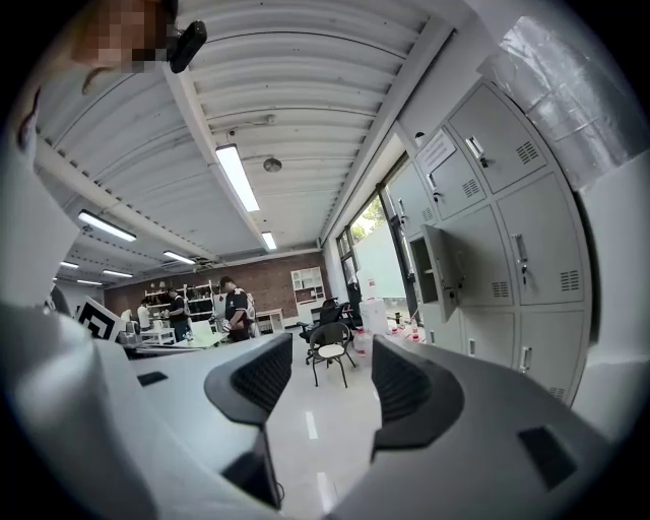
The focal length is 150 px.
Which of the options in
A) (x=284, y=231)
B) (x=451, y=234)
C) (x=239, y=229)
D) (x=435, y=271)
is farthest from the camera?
(x=284, y=231)

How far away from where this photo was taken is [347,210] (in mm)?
2962

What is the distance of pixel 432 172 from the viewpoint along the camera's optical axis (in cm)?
65.6

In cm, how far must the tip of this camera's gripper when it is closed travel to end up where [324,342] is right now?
223.1

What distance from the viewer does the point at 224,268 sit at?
4570mm

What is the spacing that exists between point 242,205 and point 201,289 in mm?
3747

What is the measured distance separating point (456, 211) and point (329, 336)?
1.980 m

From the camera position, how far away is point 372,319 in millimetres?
2035

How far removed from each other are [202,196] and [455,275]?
3.133m

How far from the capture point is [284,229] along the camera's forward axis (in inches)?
153.98

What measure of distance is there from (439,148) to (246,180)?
179.9 centimetres

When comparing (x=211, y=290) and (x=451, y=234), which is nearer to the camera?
(x=451, y=234)

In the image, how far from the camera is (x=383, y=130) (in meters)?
1.333

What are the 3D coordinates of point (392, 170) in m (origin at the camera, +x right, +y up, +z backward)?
(0.901, 1.293, -1.866)

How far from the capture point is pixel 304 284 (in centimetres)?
469.4

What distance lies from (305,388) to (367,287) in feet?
5.163

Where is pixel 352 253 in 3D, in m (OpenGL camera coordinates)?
(0.605, 0.218, -3.695)

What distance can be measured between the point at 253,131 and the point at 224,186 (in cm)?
79.8

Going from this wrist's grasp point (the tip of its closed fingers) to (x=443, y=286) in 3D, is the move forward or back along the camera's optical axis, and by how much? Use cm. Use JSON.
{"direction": "forward", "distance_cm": 43.0}

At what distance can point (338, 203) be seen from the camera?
2.979 metres

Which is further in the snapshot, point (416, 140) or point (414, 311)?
point (414, 311)

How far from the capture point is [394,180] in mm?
959

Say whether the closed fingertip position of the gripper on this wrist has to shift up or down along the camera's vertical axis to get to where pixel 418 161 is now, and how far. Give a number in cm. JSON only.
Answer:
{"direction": "up", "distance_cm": 63.4}

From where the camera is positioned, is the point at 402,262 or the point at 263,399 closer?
the point at 263,399

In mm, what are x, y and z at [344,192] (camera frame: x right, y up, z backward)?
(295, 1237, -2561)

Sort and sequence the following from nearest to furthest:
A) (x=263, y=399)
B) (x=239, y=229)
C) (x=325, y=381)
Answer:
(x=263, y=399)
(x=325, y=381)
(x=239, y=229)

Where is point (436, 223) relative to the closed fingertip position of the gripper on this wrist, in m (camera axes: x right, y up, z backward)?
(0.594, 0.262, -0.614)
